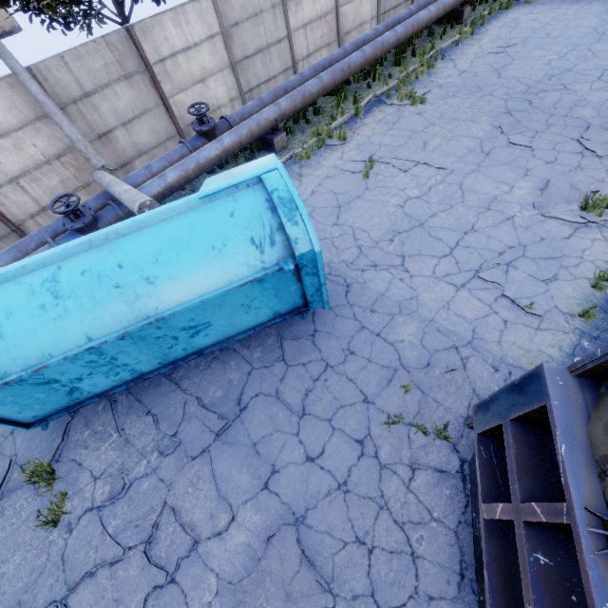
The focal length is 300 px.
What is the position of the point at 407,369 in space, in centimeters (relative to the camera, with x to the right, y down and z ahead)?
(177, 112, 522)

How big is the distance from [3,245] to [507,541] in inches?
498

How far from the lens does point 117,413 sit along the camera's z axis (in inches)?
224

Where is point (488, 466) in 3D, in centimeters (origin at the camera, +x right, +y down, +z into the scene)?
(209, 185, 345)

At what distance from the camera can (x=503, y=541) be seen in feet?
10.1

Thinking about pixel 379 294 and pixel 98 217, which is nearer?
pixel 379 294

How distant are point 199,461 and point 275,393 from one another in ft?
5.25

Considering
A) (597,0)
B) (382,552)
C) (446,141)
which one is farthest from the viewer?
(597,0)

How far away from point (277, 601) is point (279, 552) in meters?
0.51

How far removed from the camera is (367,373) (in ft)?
17.4

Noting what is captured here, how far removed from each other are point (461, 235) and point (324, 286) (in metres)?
3.82

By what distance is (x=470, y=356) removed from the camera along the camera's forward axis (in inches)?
203

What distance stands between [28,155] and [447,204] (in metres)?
11.0

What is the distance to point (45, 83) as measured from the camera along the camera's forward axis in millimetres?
7734

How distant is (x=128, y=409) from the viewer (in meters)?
5.66

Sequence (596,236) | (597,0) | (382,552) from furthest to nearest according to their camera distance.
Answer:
1. (597,0)
2. (596,236)
3. (382,552)

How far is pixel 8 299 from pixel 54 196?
6.79 metres

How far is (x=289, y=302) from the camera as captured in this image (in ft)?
17.3

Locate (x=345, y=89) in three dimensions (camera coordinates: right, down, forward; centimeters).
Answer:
(158, -821, 1165)

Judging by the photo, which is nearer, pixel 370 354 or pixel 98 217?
pixel 370 354

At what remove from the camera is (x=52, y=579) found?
435 centimetres

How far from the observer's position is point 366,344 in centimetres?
562

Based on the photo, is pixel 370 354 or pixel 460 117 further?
pixel 460 117
